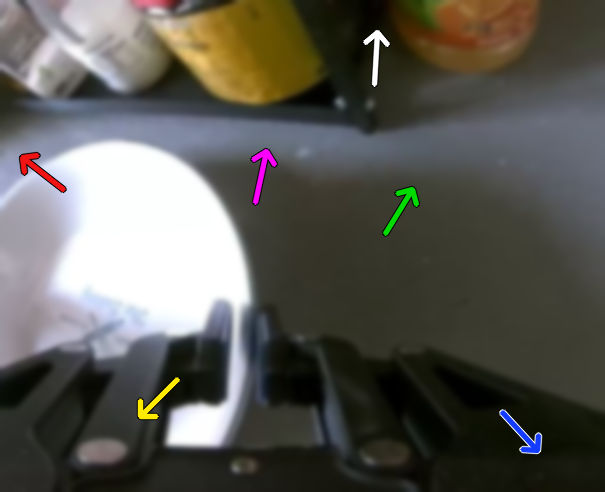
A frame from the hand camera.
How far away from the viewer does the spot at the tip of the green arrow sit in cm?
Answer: 23.6
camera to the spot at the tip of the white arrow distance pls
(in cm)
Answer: 25.7
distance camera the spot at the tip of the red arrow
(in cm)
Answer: 32.7
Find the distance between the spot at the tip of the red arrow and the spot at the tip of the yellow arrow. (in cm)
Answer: 34.1
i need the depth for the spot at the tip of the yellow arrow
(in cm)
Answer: 6.4
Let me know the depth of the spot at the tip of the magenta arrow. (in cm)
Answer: 26.4
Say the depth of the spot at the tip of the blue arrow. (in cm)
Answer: 5.8
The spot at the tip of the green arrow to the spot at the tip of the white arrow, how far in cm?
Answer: 9.7
